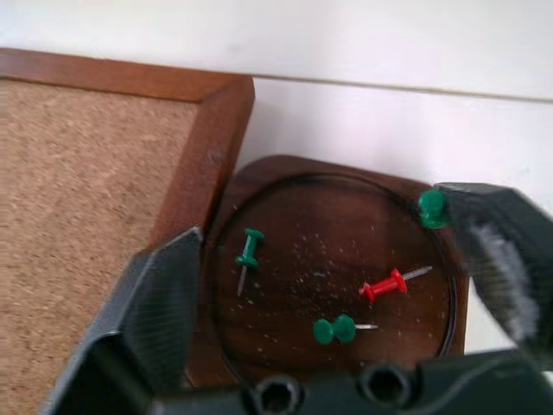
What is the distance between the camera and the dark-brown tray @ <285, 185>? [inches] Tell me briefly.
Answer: It's 5 in away.
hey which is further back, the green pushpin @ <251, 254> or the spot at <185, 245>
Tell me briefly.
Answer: The green pushpin @ <251, 254> is the more distant one.
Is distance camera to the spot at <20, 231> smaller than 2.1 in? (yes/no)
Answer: no
